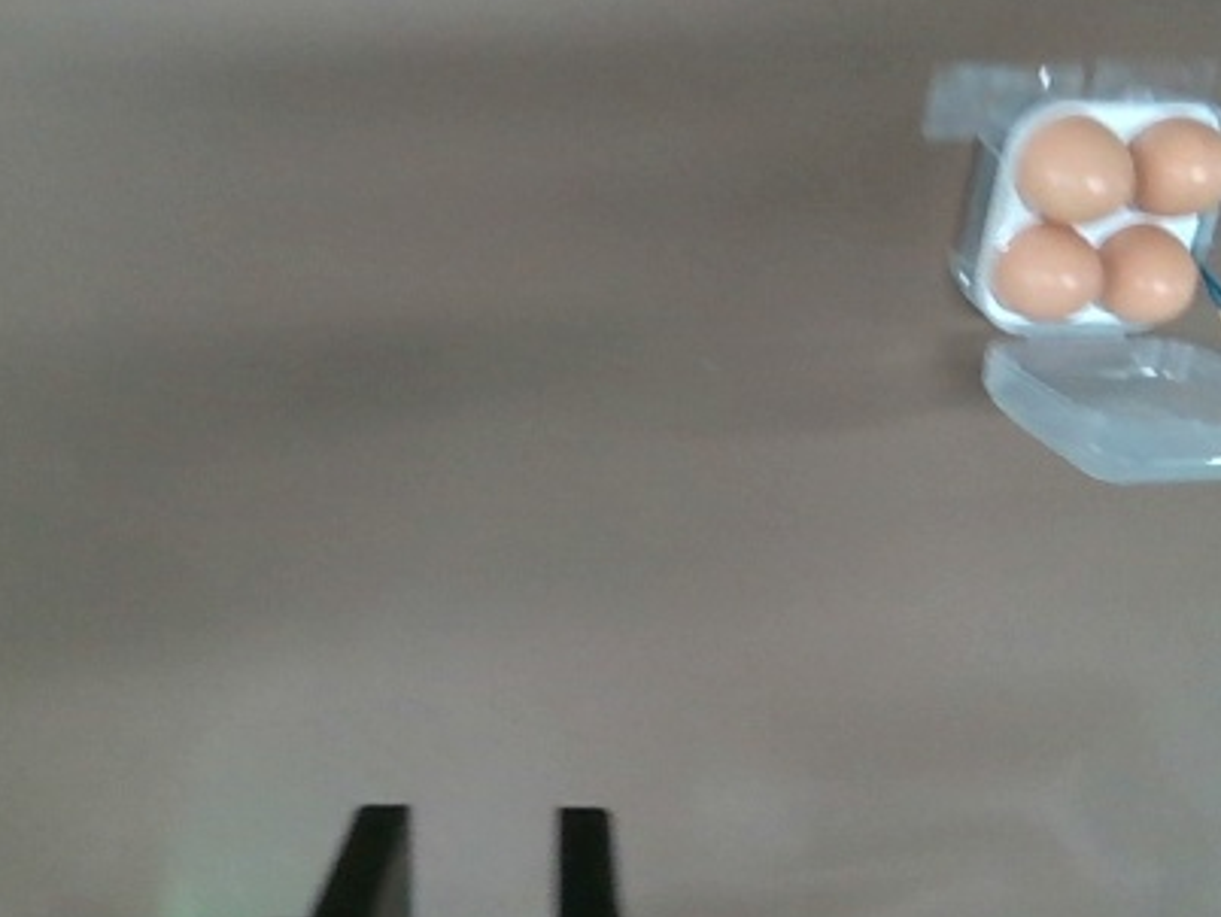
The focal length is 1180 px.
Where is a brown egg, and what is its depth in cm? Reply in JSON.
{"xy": [1186, 159], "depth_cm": 47.3}
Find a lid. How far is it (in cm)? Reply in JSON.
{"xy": [1186, 426], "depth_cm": 44.3}
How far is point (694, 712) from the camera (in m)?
0.633
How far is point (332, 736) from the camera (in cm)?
60.0
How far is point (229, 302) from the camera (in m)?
0.481
